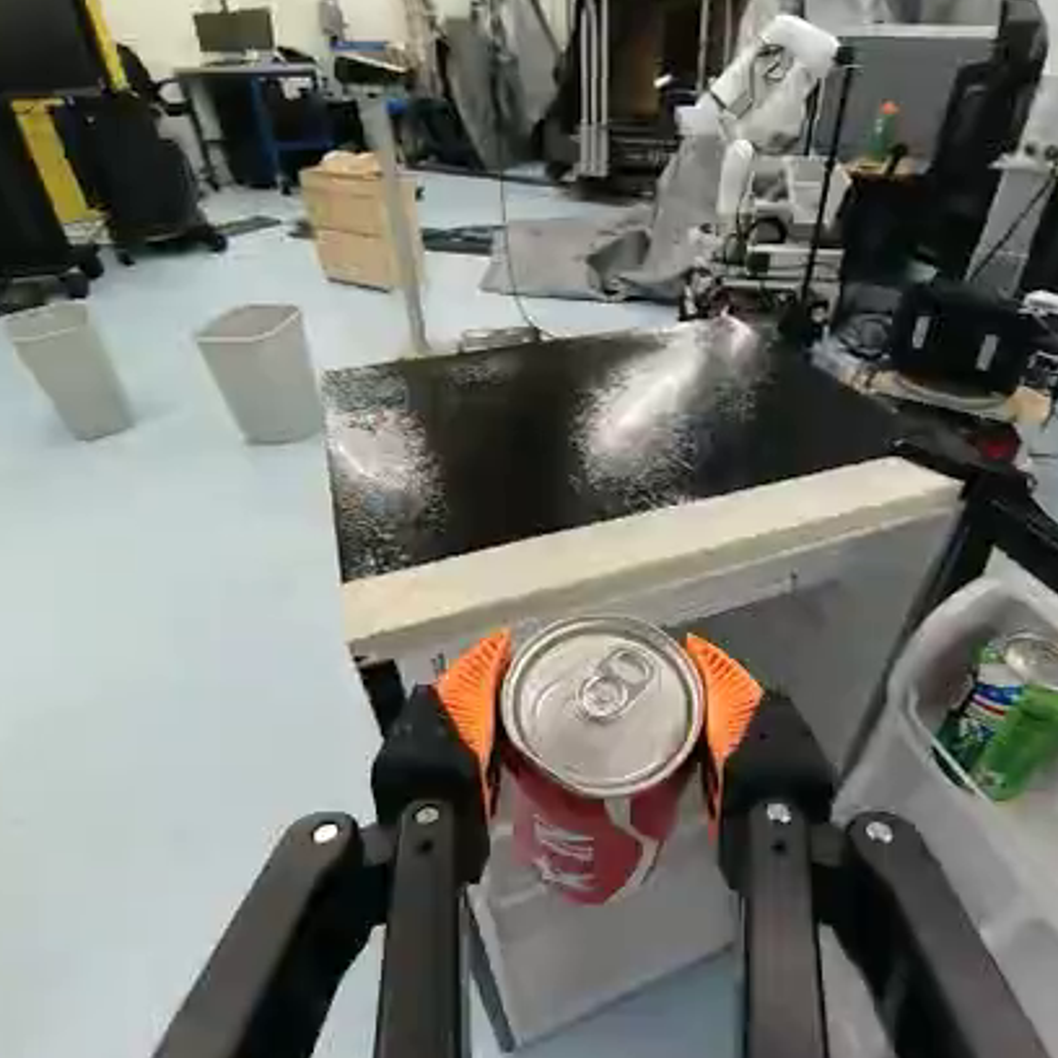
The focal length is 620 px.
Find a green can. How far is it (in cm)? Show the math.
Position in the image: (1017, 717)
Edge pixels: (972, 790), (1057, 635)
Size in the image = √((1057 − 972)² + (790 − 635)²) = 177 px
Actual size ≈ 12.2 cm
Distance = focal length × actual size ÷ size in the image = 620 × 12.2 ÷ 177 = 42.7 cm
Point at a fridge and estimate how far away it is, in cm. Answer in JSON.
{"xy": [646, 556], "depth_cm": 38.8}
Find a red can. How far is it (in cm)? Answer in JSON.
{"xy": [605, 758], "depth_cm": 16.0}
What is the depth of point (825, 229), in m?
2.330
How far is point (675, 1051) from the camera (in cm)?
83.1
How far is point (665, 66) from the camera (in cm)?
453.5
